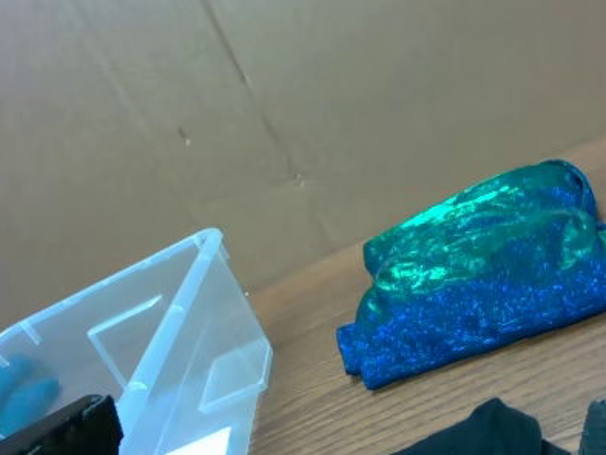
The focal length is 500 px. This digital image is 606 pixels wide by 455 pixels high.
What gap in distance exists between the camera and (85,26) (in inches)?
22.82

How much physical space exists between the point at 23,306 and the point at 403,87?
0.596 m

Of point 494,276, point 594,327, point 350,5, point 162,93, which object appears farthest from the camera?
point 162,93

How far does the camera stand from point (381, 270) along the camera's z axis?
1.499 feet

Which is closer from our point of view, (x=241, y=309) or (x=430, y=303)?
(x=430, y=303)

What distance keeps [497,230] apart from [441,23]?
259 mm

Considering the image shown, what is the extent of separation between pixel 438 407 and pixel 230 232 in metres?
0.392

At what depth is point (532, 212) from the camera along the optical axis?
422mm

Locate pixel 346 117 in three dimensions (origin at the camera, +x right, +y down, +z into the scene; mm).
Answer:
(52, -128, 590)

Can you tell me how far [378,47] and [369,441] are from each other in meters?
0.412

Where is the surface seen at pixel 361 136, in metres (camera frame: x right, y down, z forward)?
(0.071, -0.108, 0.597)

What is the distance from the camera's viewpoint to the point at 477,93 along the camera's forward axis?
1.846ft

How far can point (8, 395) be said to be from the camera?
51.5cm

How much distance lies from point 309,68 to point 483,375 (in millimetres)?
387

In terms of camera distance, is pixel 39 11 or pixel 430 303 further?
pixel 39 11

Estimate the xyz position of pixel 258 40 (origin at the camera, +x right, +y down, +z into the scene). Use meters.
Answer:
(-0.048, -0.207, 0.568)

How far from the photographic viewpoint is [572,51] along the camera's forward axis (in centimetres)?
53.5

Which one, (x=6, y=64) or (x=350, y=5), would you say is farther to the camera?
(x=6, y=64)

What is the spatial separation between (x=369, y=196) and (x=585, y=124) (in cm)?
26.9

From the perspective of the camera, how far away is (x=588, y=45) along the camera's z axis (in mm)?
530

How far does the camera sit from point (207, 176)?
2.082 ft

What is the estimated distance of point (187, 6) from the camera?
561 mm

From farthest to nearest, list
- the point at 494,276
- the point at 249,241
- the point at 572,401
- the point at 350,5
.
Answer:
1. the point at 249,241
2. the point at 350,5
3. the point at 494,276
4. the point at 572,401
